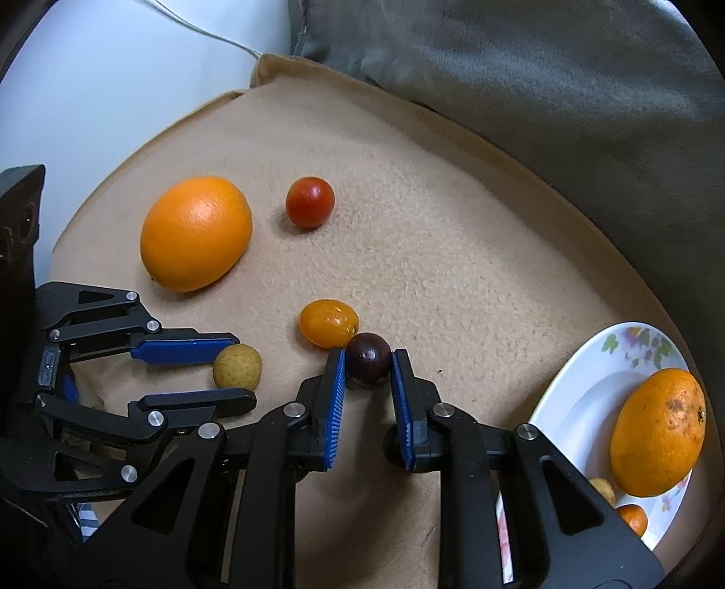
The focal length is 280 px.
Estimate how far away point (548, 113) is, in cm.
11.0
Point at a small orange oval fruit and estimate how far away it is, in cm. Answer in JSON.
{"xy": [329, 323], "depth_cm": 12.5}
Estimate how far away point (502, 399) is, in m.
0.119
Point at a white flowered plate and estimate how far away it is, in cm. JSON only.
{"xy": [585, 390], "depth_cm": 10.0}
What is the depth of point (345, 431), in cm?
11.9
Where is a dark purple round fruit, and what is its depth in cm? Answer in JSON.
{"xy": [368, 363], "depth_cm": 11.4}
